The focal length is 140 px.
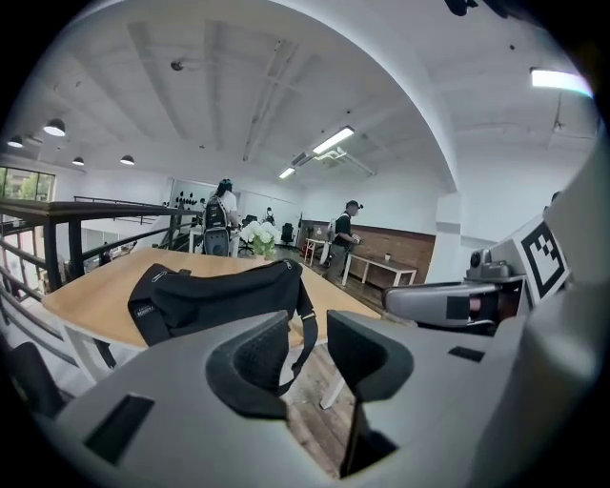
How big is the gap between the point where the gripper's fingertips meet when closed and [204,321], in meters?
0.314

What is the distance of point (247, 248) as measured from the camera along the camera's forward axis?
4309mm

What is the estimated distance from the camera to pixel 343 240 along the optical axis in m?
2.293

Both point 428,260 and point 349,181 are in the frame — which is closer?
point 428,260

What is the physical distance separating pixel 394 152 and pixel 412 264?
239.8 centimetres

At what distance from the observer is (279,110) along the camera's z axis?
95.70 inches

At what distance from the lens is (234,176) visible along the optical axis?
5157 millimetres

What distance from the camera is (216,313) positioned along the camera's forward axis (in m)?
0.286

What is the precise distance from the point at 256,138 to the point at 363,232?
3.947 metres

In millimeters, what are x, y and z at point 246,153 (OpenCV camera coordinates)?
(-2143, -3191, 4511)

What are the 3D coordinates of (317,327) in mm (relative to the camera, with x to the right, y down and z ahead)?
(35, 247, 378)

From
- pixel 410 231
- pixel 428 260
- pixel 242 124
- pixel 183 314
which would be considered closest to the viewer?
pixel 183 314

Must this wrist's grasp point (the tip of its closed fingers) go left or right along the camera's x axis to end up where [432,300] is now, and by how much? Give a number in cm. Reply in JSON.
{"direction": "right", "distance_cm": 9.4}

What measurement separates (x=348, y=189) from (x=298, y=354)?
4.301 m

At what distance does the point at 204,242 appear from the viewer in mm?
1605

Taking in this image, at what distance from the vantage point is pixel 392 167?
2.811 meters

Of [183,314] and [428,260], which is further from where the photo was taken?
[428,260]

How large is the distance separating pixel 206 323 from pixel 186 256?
687 millimetres

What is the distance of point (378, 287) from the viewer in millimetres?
2953

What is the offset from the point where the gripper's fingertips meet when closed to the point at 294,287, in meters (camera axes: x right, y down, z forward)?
(-0.040, 0.074, 0.280)

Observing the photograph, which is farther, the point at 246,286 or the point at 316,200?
the point at 316,200

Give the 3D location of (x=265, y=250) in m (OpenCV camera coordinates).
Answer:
(-0.178, 0.037, 0.622)

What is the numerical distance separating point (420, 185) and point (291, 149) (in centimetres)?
366.8

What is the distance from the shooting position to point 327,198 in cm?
478.3

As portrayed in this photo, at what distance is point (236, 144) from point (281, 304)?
5.641m

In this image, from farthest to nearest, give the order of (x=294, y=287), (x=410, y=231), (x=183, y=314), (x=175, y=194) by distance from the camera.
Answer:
(x=175, y=194), (x=410, y=231), (x=294, y=287), (x=183, y=314)

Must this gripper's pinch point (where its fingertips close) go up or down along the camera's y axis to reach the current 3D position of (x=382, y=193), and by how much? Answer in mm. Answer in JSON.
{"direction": "up", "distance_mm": 1180}
